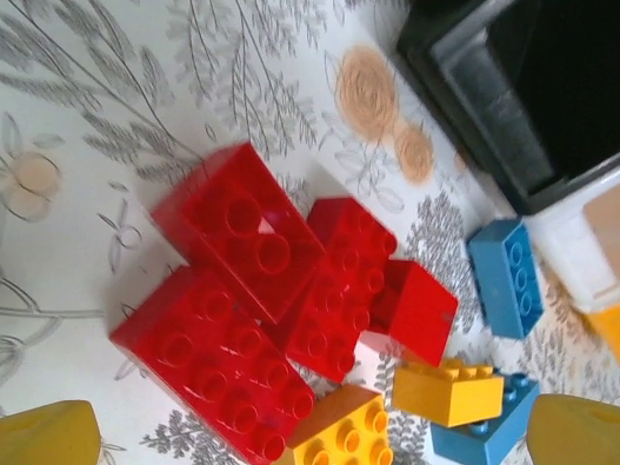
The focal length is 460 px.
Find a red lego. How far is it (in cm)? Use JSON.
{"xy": [207, 350], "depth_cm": 13.2}
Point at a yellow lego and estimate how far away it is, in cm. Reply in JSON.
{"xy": [338, 449], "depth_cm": 16.9}
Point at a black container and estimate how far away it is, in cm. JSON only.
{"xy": [537, 64], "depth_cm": 29.0}
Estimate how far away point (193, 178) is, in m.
0.136
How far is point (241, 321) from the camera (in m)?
0.139
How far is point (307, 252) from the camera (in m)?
0.154
